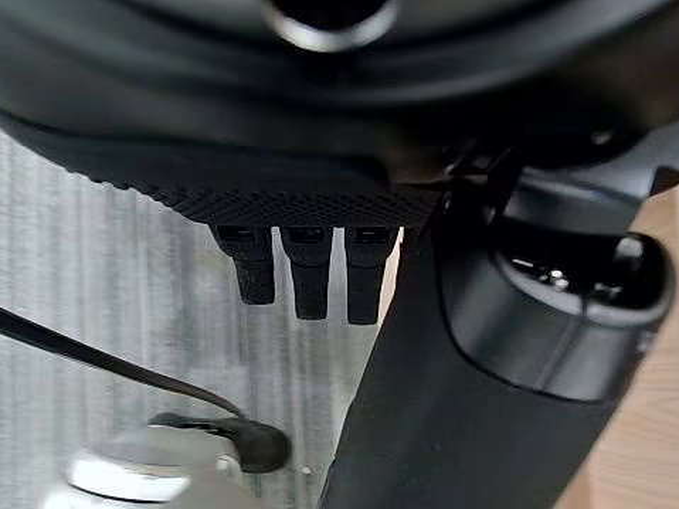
<question>Range to the spot at 386,346?</question>
<answer>6.9 cm</answer>
<question>what is distance between the spot at 560,223 and the spot at 416,248</question>
<answer>1.9 cm</answer>
<question>Distance of the spot at 477,155 from camera < 10 cm?</question>
<answer>Yes</answer>
<question>Estimate the distance between the camera and the spot at 549,194.</question>
<answer>5.4 cm</answer>
<question>does the spot at 664,384 exceed 47 cm in distance from the camera</question>
<answer>No</answer>
<question>Are the camera and the spot at 270,376 less than 30 cm apart?</question>
<answer>No</answer>
<question>Please estimate how far the spot at 664,384 lies from the spot at 477,155.</question>
<answer>30.7 cm</answer>
<question>Taking 8 cm as the threshold, is the spot at 560,223 beyond it from the camera?</question>
<answer>No</answer>
